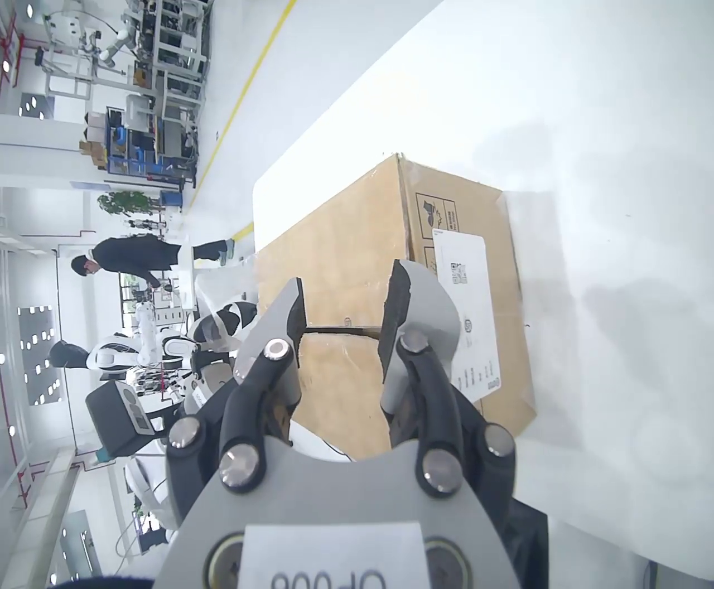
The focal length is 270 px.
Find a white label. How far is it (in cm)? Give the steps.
Pixel: (462, 269)
Opposite edges: (457, 232), (478, 399)
Size in pixels = √((478 - 457)² + (399 - 232)²) = 168 px
Real size ≈ 12.5 cm
Depth = focal length × real size / size in pixels = 270 × 12.5 / 168 = 20.1 cm
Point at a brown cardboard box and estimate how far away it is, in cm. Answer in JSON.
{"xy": [343, 250], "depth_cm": 23.0}
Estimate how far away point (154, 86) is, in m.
3.818
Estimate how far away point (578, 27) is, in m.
0.201
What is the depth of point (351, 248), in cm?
22.1
